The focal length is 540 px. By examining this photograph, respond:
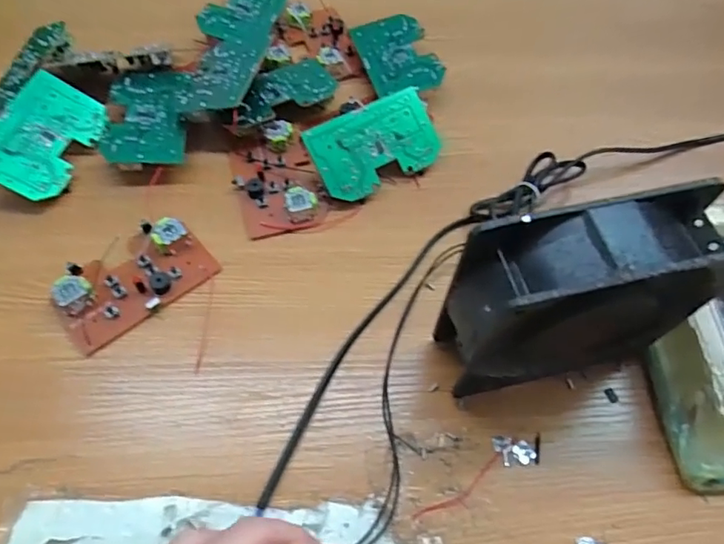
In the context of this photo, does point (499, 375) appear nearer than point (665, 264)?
No

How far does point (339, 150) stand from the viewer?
1.196 feet

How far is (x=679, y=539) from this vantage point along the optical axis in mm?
266

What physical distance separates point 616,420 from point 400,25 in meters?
0.337

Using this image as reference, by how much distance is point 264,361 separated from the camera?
12.18 inches

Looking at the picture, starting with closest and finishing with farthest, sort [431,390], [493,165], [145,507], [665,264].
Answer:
1. [665,264]
2. [145,507]
3. [431,390]
4. [493,165]

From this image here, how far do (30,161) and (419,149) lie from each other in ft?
0.861

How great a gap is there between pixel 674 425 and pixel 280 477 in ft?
0.689

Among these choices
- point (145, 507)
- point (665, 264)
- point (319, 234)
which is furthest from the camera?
point (319, 234)

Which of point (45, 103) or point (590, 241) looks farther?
point (45, 103)

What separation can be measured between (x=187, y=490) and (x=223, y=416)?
0.040 m

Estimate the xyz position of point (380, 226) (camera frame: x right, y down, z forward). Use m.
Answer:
(0.012, -0.030, 0.359)

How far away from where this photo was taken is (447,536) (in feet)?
0.866

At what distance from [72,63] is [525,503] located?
1.372ft

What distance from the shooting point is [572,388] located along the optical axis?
0.304 meters

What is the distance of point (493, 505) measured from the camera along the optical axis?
271 mm

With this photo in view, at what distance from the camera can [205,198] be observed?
371mm

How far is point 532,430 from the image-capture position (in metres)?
0.292

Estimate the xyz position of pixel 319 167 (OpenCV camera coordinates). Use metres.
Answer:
(-0.028, -0.070, 0.361)

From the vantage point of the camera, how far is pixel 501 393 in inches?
11.96

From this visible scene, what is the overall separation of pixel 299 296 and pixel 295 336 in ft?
0.089

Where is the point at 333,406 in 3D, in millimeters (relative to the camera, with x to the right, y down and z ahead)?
(-16, 75, 298)

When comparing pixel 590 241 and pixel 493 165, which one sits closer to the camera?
pixel 590 241
